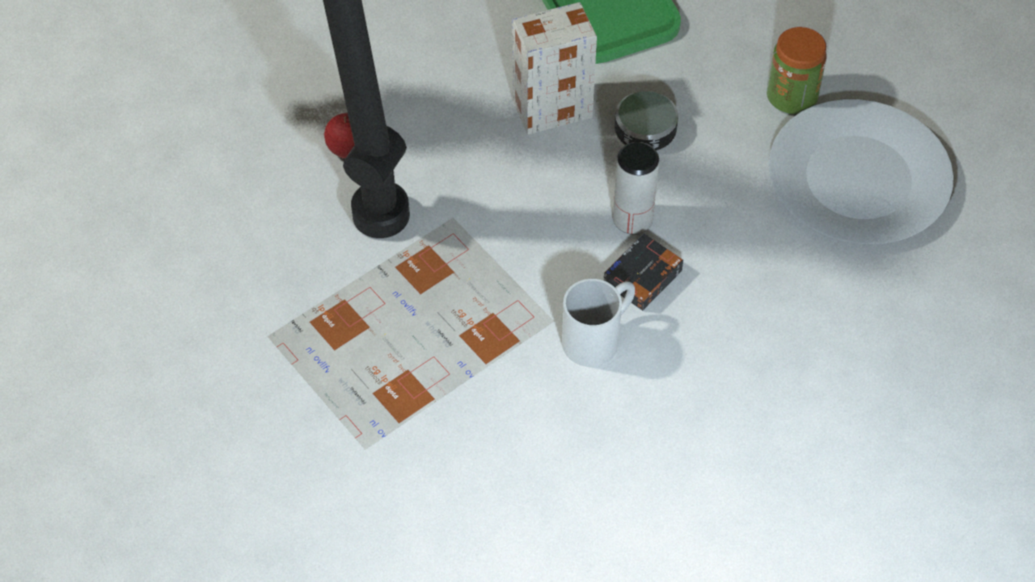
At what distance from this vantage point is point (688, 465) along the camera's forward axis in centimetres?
216.8

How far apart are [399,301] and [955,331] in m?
0.706

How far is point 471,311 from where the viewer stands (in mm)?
2292

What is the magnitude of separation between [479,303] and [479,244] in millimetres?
93

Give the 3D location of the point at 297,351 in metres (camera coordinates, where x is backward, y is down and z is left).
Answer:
(-2.259, 0.076, 0.276)

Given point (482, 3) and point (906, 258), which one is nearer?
point (906, 258)

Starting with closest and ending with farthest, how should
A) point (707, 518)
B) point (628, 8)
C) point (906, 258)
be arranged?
point (707, 518)
point (906, 258)
point (628, 8)

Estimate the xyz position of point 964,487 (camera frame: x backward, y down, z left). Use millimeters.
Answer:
(-2151, 235, -534)

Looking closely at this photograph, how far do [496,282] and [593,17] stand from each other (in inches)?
18.77

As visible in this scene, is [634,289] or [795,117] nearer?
[634,289]

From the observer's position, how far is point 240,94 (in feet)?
8.184

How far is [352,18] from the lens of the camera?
80.53 inches

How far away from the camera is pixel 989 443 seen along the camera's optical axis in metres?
2.185

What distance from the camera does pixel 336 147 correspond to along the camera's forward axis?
2.396 metres

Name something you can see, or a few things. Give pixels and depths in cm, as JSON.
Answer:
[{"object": "box", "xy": [553, 67], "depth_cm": 235.6}]

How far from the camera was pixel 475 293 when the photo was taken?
7.571 ft

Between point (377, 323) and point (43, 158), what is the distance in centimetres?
53.4

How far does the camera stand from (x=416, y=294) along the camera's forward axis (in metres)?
2.307
